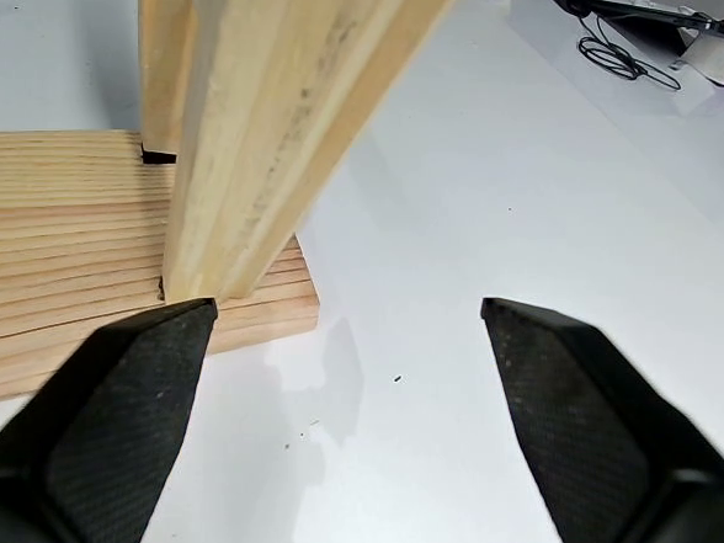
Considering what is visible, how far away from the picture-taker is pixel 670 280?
30.6 centimetres

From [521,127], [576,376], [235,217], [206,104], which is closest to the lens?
[576,376]

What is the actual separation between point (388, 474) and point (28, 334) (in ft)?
0.513

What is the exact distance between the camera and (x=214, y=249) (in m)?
0.137

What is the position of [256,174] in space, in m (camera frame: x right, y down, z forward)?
(-0.031, -0.029, 0.111)

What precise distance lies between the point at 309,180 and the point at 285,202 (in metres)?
0.012

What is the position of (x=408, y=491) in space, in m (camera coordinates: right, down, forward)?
(0.020, 0.097, 0.161)

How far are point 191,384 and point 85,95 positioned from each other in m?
0.253

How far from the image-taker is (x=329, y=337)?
19.4 cm

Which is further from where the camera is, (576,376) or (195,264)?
(195,264)

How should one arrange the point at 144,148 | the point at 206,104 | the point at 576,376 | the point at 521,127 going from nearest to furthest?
the point at 576,376
the point at 206,104
the point at 144,148
the point at 521,127

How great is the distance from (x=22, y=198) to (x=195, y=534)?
0.165 meters

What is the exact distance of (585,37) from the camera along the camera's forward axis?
23.73 inches

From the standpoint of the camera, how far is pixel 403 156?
0.996 feet

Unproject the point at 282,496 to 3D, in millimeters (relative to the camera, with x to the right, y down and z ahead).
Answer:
(-32, 92, 148)

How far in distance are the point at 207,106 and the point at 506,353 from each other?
9.2cm

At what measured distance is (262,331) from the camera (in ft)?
0.587

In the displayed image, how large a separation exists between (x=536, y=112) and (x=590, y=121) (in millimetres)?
78

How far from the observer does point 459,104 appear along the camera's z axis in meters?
0.377

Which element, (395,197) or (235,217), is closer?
(235,217)

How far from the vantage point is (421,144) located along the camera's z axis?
12.59 inches

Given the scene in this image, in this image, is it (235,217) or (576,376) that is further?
(235,217)

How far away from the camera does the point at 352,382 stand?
184 mm
